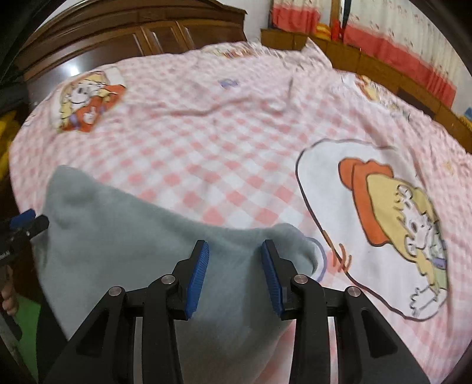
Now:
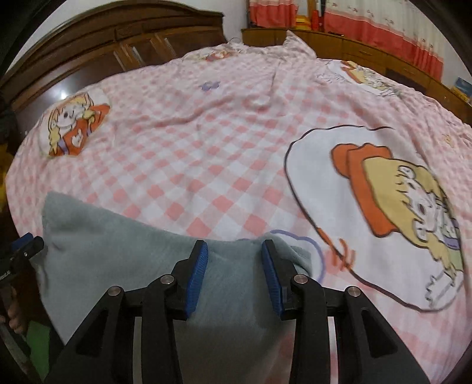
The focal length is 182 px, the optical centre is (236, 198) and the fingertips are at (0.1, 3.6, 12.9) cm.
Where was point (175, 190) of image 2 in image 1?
[191, 180]
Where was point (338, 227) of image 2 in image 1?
[339, 232]
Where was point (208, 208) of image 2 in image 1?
[222, 199]
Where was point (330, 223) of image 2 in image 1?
[332, 228]
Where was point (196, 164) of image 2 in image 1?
[212, 157]
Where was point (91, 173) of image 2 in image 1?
[104, 152]
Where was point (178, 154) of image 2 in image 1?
[194, 145]
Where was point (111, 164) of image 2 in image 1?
[126, 146]
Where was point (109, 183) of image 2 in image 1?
[123, 165]
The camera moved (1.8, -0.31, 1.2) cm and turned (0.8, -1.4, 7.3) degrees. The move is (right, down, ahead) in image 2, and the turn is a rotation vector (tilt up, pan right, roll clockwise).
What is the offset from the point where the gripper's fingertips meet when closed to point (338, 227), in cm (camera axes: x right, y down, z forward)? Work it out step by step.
Same point in image 1: (339, 232)
Lens distortion: too large to triangulate
Depth ≈ 13.5 cm
Right of the camera ≈ 8.6 cm
Down from the camera ≈ 2.4 cm
Offset = (right, down, depth) - fingertips = (8.6, 2.4, 13.5) - (0.1, 3.6, 12.9) = (8.5, -1.2, 0.6) cm
Between the fingers? no
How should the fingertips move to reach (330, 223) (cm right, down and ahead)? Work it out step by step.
Same point in image 1: (332, 228)
Lens distortion: too large to triangulate
Depth ≈ 13.9 cm
Right of the camera ≈ 7.9 cm
Down from the camera ≈ 2.1 cm
Offset = (right, down, depth) - fingertips = (7.9, 2.1, 13.9) - (0.1, 3.6, 12.9) = (7.8, -1.5, 1.0) cm
Between the fingers? no
